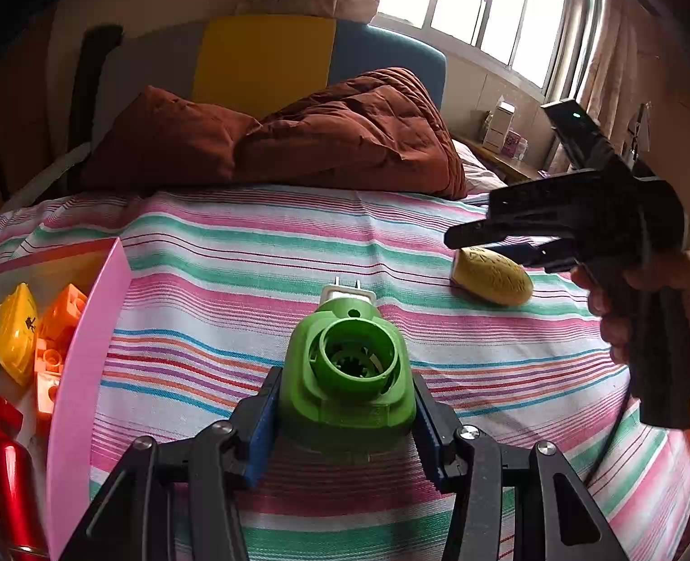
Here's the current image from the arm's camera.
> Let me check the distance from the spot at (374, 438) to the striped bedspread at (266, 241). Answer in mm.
About 152 mm
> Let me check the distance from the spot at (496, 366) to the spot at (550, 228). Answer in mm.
About 90 mm
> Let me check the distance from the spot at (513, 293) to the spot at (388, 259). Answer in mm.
About 100 mm
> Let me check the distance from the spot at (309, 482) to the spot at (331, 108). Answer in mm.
About 408 mm
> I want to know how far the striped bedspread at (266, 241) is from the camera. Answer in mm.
About 192 mm
